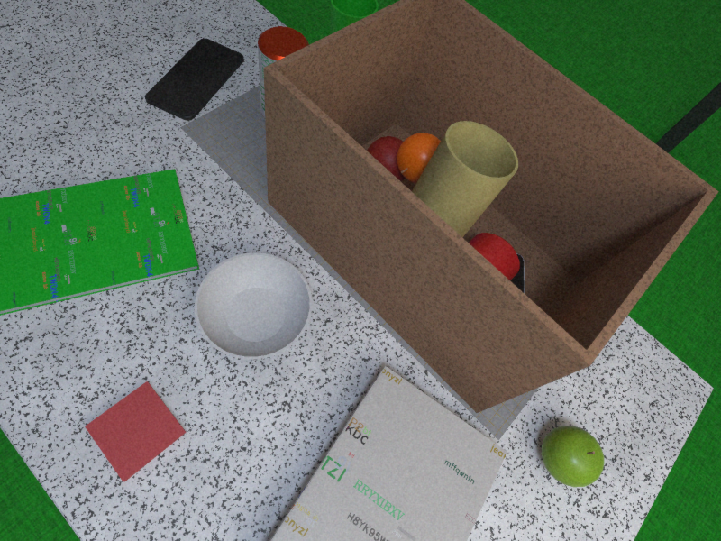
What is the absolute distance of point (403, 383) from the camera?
50.0 centimetres

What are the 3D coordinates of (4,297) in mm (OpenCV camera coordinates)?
(-391, 29, 497)

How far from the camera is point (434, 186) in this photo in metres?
0.465

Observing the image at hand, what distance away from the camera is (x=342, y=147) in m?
0.407

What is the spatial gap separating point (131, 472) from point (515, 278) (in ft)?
1.653

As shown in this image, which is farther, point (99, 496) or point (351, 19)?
point (351, 19)

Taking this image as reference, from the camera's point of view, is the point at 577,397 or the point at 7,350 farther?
the point at 577,397

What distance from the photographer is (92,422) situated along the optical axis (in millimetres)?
460

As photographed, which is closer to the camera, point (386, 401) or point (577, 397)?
point (386, 401)

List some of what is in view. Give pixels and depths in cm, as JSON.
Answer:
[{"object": "phone", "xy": [195, 79], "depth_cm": 68.3}, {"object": "mug", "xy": [460, 183], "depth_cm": 44.1}, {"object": "tile", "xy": [135, 431], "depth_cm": 46.3}, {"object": "bowl", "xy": [253, 306], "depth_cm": 54.5}]

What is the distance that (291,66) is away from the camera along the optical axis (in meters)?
0.437

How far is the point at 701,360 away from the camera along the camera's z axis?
144.4cm

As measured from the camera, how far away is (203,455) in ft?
1.538

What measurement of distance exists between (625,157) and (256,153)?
467mm

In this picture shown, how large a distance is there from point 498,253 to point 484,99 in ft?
0.671

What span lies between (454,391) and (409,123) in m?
0.403

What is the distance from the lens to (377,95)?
604 mm

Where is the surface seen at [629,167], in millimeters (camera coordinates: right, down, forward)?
(291, -112, 490)
